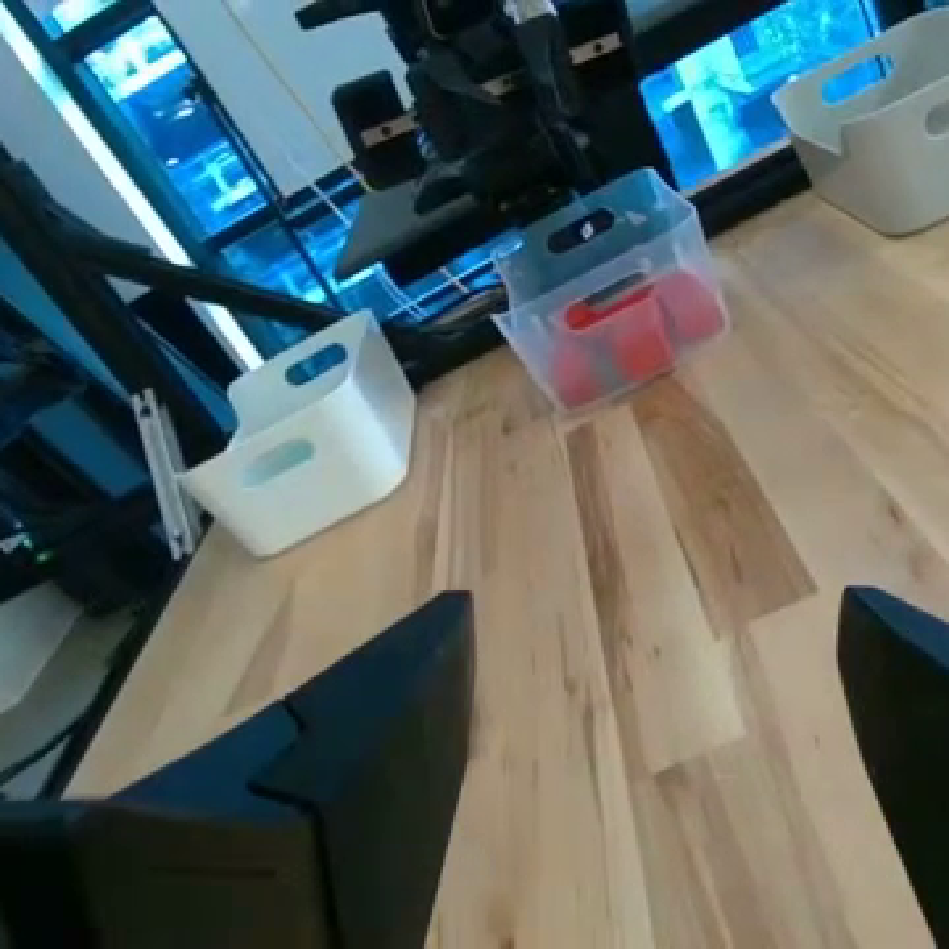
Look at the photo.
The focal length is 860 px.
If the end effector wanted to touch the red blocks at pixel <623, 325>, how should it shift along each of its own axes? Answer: right: 0.011 m, down: 0.040 m, forward: 0.420 m
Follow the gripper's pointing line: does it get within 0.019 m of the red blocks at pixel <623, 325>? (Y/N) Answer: N
